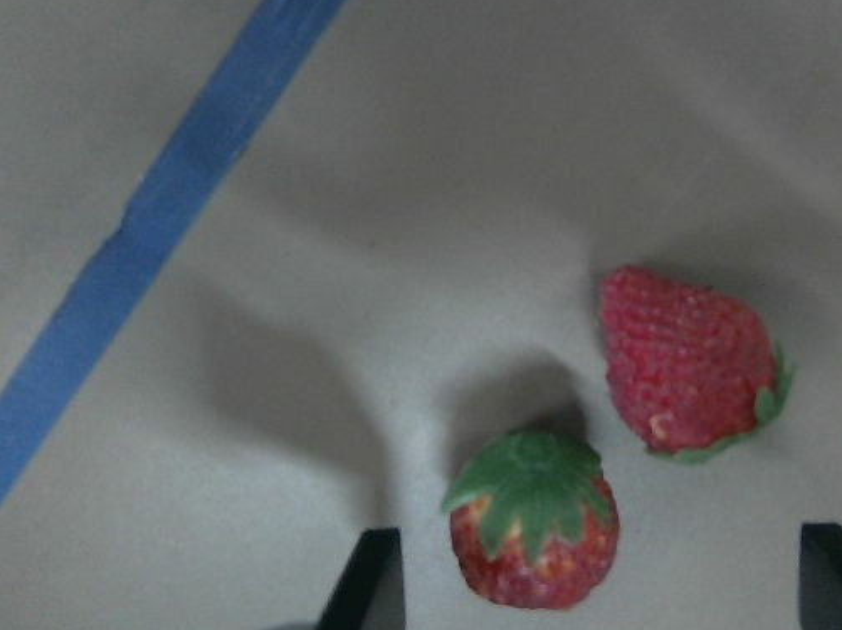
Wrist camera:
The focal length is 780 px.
need width of the strawberry located at <530, 506>
[cm] 3.0 centimetres wide.
